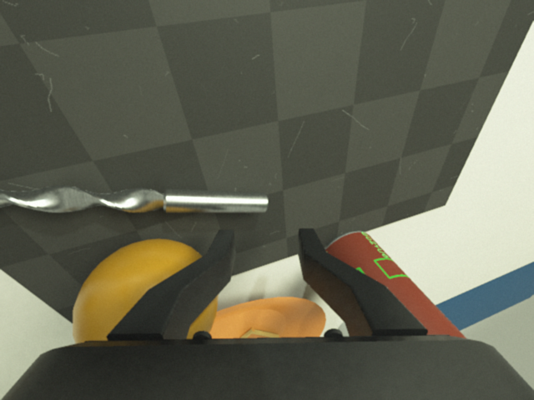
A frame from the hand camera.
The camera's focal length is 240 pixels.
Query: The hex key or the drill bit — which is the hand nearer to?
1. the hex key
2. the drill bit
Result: 2
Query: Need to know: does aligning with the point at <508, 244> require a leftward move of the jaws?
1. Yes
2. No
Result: 2
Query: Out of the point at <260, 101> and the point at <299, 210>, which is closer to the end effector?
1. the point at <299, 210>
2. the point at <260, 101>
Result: 1
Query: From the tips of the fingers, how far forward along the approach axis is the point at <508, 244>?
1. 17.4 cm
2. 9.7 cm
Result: 1
